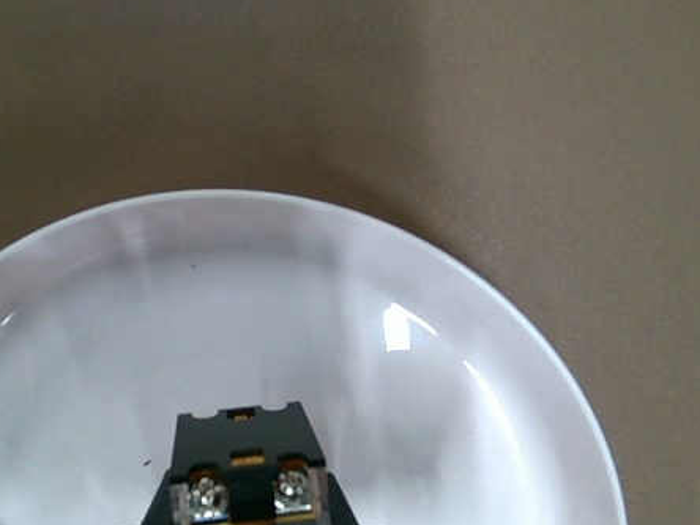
<question>20 centimeters: is the small black-and-orange switch at (x=251, y=522) farther than that from the camera?</question>
<answer>No</answer>
<question>does the pale pink round plate at (x=71, y=374) sit further than 20 centimeters away from the lens</question>
<answer>No</answer>
<question>which is deeper pixel (x=10, y=70) or pixel (x=286, y=491)</question>
<answer>Pixel (x=10, y=70)</answer>
<question>From where this photo was taken, how far away is pixel (x=19, y=202) in cm? Roughly is fine.</question>
<answer>Approx. 14 centimeters</answer>
<question>What depth does the camera see pixel (x=104, y=486) at in cm? Roughly is fine.</question>
<answer>Approx. 15 centimeters</answer>
<question>how far between pixel (x=297, y=390) and the pale pink round plate at (x=71, y=374)
(Unit: cm) Roughly is fine.</question>
<answer>Approx. 6 centimeters</answer>
